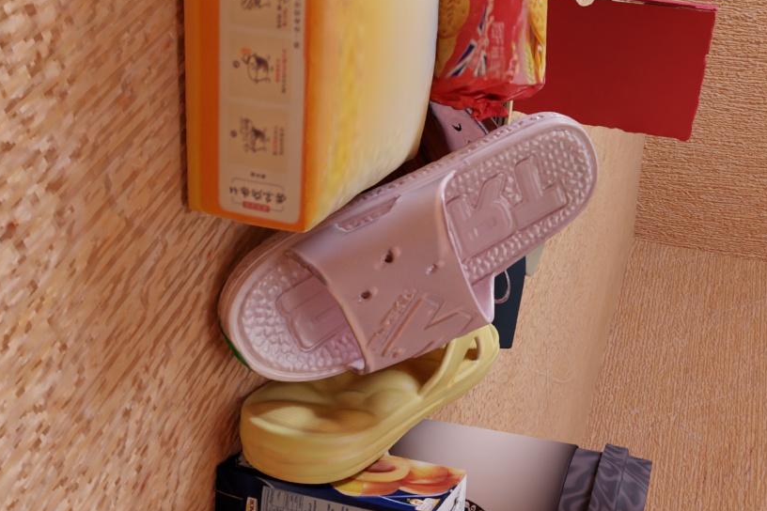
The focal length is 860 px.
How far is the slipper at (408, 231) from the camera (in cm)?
47.4
